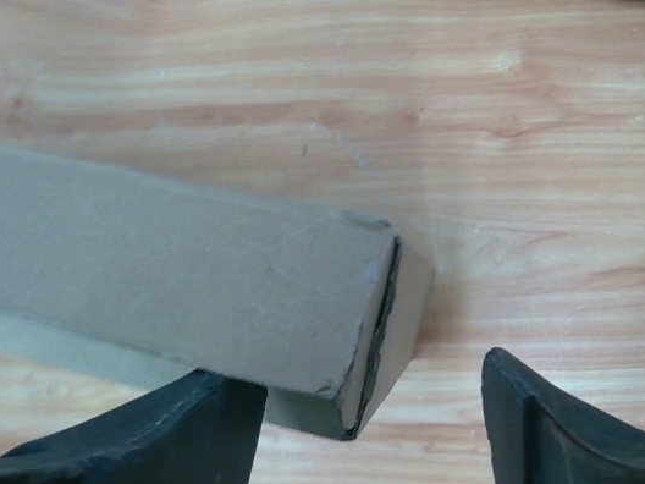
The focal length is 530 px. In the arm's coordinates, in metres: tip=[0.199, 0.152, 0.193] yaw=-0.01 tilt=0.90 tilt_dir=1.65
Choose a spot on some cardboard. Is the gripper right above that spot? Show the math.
Cardboard: at (292, 314)
Where the gripper would land: (372, 353)
Gap right in the image ≈ -0.014 m
Gap up in the image ≈ 0.012 m
Image right, in the arm's axes = (cos(yaw), sin(yaw)) = (cos(-0.01), sin(-0.01)) = (1.000, -0.010)
Image up, in the arm's axes = (-sin(yaw), cos(yaw)) = (0.010, 1.000)
Move = gap right · image right + gap up · image up = -0.014 · (1.000, -0.010) + 0.012 · (0.010, 1.000) = (-0.014, 0.012) m
Target = tip + move = (0.199, 0.152) + (-0.014, 0.012) = (0.185, 0.164) m
Length of the move = √((-0.014)² + 0.012²) = 0.018 m
Lined up (within 0.02 m)? 0.018 < 0.02, so yes
